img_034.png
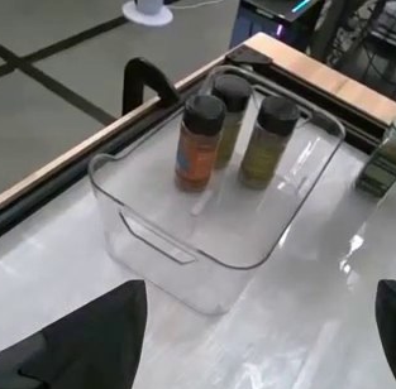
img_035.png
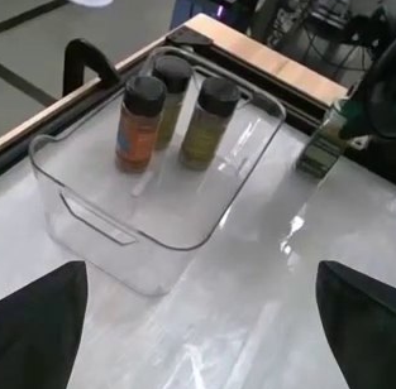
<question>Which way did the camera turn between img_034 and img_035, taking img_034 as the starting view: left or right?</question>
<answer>Right</answer>
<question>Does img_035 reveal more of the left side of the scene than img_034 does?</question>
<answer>No</answer>
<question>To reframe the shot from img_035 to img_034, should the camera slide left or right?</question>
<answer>Left</answer>
